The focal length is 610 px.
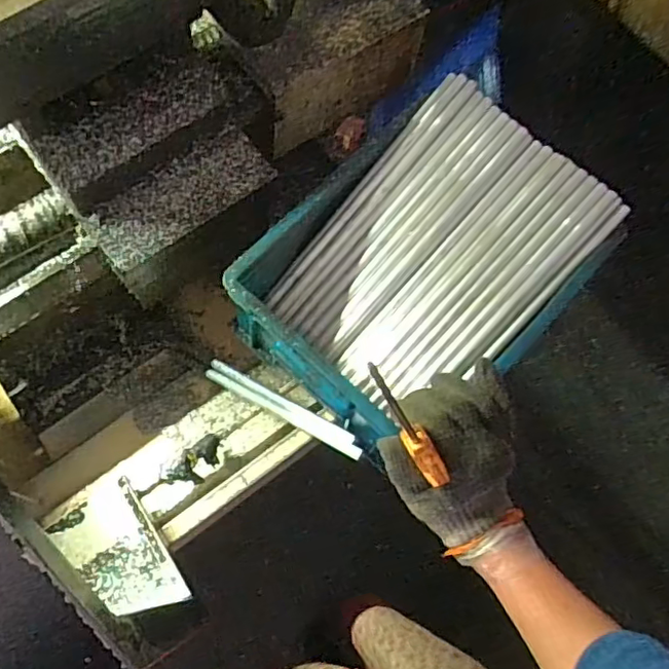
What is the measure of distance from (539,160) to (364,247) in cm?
19.5

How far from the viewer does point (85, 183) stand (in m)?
0.569

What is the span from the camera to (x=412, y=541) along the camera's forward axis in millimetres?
692

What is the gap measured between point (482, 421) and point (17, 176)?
1.955 feet

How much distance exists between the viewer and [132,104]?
0.587 m

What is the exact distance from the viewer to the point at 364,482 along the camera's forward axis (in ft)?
2.360

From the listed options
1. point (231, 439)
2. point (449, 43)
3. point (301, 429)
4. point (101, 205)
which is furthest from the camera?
point (449, 43)

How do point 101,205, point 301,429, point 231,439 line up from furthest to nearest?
point 231,439
point 301,429
point 101,205

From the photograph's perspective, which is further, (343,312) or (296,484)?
(296,484)

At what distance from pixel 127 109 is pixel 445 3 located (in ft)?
3.202

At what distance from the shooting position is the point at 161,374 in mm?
789

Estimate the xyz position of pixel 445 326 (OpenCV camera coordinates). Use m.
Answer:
(0.112, -0.007, 0.642)

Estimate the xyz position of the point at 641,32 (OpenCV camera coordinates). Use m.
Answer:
(0.509, -0.502, 1.105)

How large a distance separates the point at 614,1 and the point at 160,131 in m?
0.880

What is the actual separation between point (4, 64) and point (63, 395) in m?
0.414

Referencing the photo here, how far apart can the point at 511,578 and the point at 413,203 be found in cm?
37.8

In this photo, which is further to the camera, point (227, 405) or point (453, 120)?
point (227, 405)

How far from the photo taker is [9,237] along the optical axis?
0.662m

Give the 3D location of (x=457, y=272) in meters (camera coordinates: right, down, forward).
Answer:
(0.126, -0.062, 0.652)

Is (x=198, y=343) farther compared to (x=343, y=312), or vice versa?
(x=198, y=343)

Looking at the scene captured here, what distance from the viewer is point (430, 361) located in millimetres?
639

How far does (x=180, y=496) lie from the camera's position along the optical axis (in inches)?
27.39

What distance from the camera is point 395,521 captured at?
702 mm
